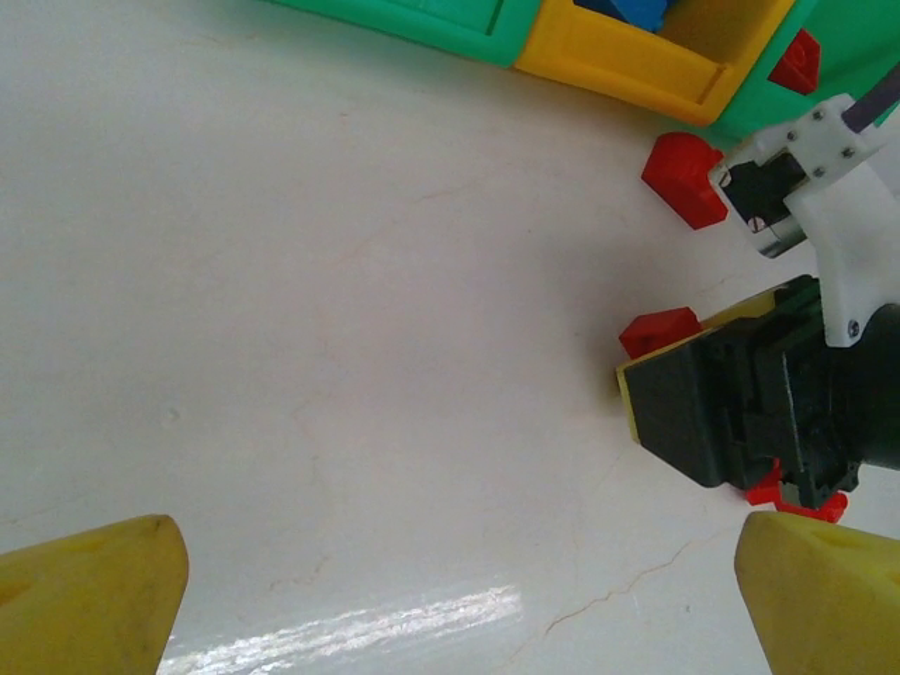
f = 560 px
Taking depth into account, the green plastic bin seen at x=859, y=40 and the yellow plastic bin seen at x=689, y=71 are 15.3 cm apart.
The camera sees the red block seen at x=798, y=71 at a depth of 30.4 cm.
